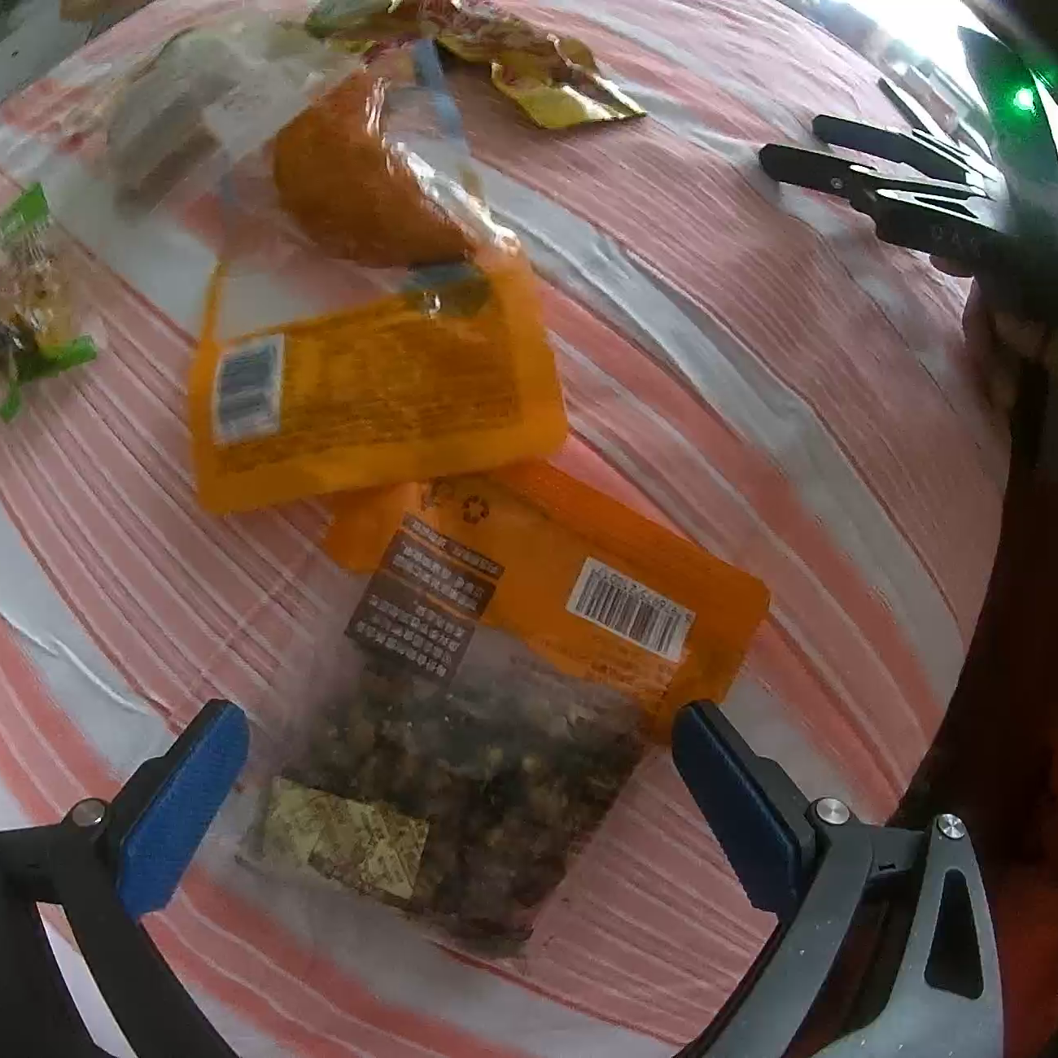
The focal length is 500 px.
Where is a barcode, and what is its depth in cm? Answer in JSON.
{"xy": [619, 604], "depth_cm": 13.1}
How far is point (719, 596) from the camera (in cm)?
13.1
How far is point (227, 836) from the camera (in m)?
0.127
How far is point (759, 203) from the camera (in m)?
0.142
